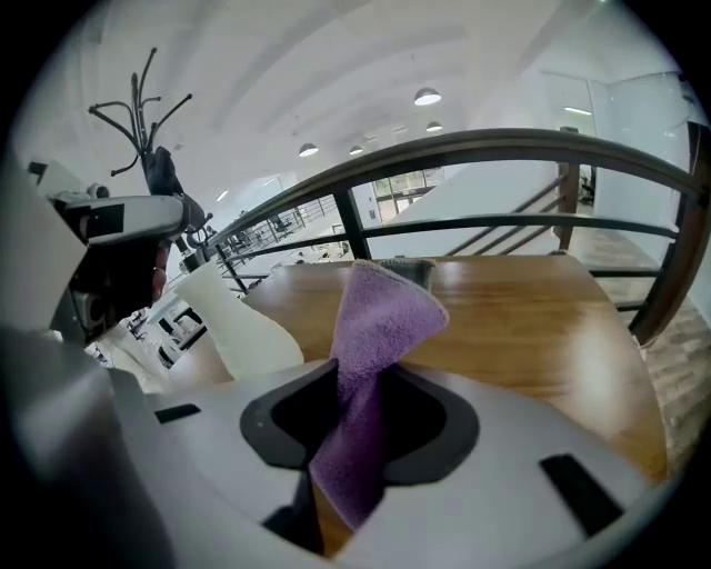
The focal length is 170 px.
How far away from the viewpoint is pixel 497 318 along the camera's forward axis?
21.4 centimetres

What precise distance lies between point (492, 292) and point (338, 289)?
1.121 ft

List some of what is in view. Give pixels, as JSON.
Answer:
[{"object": "white tapering flower pot", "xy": [239, 329]}, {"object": "purple cloth", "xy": [372, 333]}]

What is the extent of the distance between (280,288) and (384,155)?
52.5 cm

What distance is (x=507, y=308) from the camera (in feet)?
0.715

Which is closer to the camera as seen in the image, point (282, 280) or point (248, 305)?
point (248, 305)

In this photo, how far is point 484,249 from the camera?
151.4cm

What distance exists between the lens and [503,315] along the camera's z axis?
0.212m

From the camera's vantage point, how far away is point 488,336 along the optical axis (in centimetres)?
19.8

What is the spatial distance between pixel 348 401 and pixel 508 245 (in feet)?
6.788

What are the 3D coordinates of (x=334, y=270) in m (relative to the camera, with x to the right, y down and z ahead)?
(-0.074, -0.030, 0.530)

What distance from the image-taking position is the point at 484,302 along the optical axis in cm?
24.6

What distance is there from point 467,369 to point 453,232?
1.798 meters

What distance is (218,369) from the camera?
11.33 inches

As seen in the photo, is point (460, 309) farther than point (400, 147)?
No

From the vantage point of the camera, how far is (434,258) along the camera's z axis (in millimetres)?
409

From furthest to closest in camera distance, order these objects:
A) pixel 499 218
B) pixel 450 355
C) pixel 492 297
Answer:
pixel 499 218 > pixel 492 297 > pixel 450 355

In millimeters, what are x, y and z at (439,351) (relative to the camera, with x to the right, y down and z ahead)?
(113, 100, 210)
